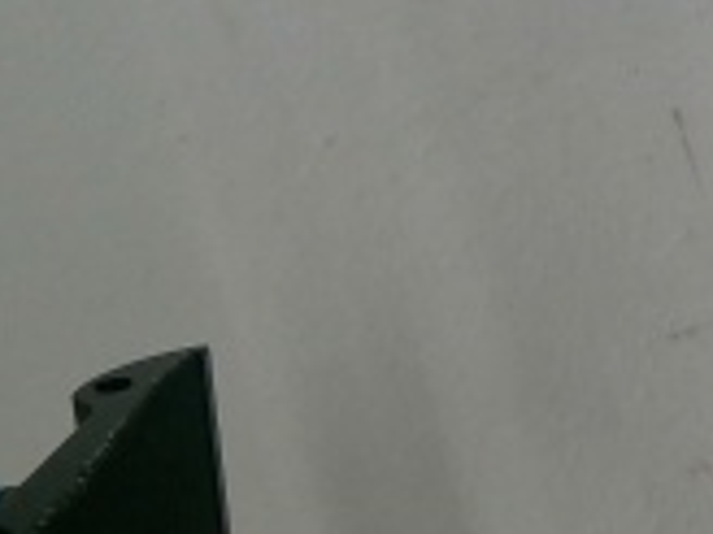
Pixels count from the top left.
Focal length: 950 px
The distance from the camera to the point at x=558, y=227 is 0.190 m.
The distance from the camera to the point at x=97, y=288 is 0.189 m.
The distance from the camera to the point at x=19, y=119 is 0.194 m.
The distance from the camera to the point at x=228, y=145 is 0.193 m.
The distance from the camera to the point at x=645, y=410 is 0.184 m.
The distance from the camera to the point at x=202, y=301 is 0.188 m.
